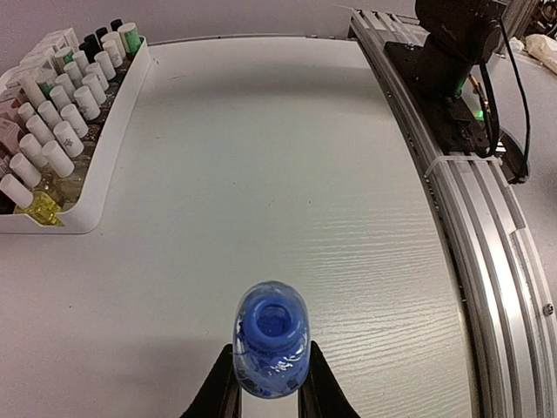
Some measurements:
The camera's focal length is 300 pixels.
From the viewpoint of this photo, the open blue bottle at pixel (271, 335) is 57 mm away.
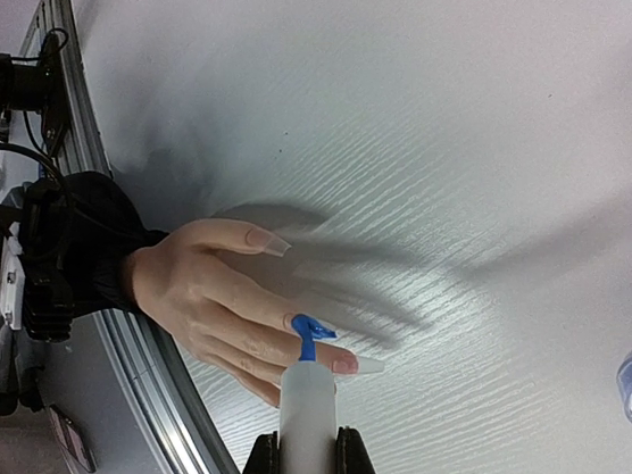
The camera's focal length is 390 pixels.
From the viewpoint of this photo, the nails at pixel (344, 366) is 165 mm away.
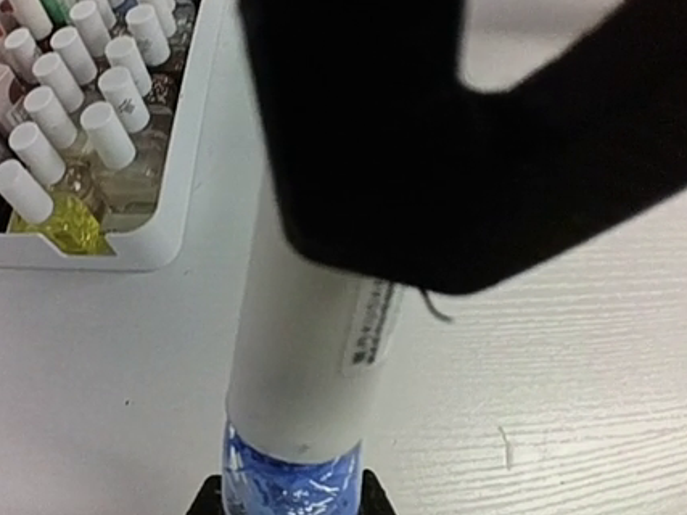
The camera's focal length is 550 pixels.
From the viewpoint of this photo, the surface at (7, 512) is 201 mm away.
